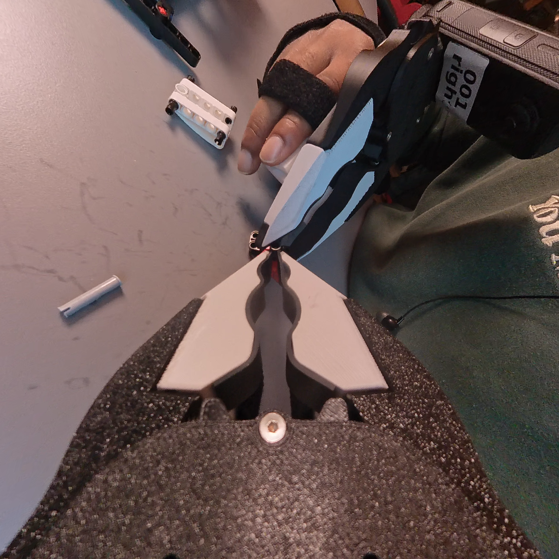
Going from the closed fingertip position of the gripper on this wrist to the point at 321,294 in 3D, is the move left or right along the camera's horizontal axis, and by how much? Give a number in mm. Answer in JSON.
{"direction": "right", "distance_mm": 18}

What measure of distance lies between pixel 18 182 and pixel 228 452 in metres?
0.133

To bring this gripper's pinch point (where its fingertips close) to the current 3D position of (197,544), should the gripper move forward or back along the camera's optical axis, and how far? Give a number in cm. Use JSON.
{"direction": "back", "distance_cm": 11.5}

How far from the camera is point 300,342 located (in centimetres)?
7.8

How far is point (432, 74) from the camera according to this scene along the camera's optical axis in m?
0.150

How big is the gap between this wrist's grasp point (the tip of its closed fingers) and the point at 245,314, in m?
0.071

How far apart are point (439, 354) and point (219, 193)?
22.5 centimetres

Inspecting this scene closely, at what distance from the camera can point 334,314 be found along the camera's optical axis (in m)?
0.090

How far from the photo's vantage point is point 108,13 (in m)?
0.138

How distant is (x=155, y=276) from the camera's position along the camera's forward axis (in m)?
0.126

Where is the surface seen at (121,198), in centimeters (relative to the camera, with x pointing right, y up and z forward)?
(-8.3, 4.2, 12.2)

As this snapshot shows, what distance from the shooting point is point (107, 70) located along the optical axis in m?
0.131

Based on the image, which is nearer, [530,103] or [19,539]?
[19,539]

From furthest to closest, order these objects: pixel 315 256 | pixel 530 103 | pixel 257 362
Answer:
pixel 315 256, pixel 530 103, pixel 257 362

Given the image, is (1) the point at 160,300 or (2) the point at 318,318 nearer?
(2) the point at 318,318

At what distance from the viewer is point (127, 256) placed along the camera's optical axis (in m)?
0.119

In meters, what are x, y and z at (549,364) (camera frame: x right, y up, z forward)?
(0.183, -0.058, 0.159)

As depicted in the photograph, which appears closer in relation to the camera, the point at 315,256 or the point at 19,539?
the point at 19,539

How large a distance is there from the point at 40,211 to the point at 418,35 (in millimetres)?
207

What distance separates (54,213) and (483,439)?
0.951ft

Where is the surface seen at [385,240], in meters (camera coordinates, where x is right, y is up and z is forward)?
(0.130, 0.047, 0.288)

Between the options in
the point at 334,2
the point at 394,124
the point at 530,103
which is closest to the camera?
the point at 530,103

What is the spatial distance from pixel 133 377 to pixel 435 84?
0.776 feet

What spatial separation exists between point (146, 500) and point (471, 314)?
0.244 meters

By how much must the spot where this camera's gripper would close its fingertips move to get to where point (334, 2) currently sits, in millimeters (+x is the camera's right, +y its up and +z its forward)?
(102, 493, 277)

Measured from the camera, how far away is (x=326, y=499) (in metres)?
0.042

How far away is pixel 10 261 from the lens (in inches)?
3.58
